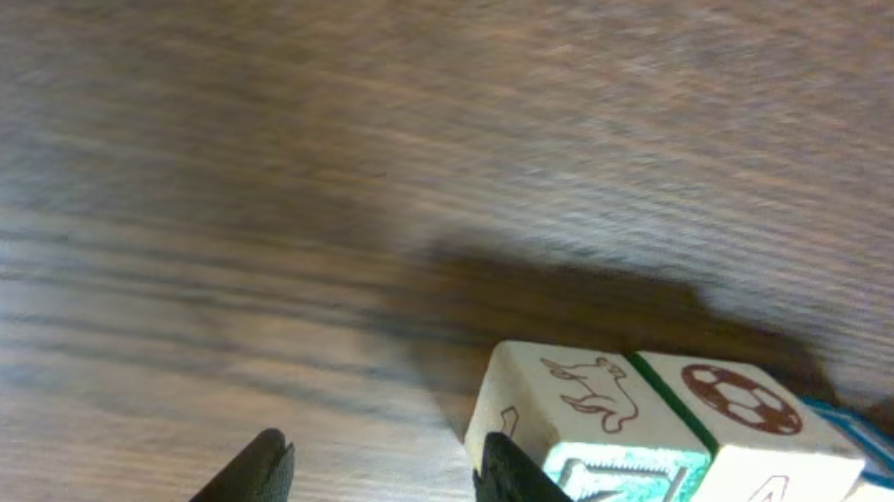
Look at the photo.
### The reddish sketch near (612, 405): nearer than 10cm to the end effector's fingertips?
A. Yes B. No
A.

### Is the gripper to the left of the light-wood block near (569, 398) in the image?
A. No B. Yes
B.

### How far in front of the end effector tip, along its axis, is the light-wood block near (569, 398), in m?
0.006m

